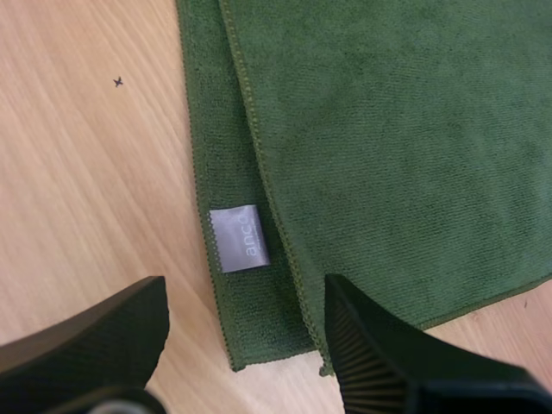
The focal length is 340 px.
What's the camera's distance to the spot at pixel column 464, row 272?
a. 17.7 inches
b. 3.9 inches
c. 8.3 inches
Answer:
c. 8.3 inches
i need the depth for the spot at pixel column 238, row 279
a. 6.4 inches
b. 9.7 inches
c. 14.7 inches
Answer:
a. 6.4 inches
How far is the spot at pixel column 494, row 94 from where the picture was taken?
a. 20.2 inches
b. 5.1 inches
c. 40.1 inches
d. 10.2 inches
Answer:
d. 10.2 inches
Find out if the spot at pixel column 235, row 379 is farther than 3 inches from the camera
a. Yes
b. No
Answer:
a. Yes
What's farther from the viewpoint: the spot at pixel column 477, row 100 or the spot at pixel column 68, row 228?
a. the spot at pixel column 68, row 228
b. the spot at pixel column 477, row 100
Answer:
b. the spot at pixel column 477, row 100
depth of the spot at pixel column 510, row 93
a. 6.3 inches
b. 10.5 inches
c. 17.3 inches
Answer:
b. 10.5 inches
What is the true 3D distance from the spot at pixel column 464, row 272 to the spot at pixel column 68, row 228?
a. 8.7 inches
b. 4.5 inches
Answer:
a. 8.7 inches
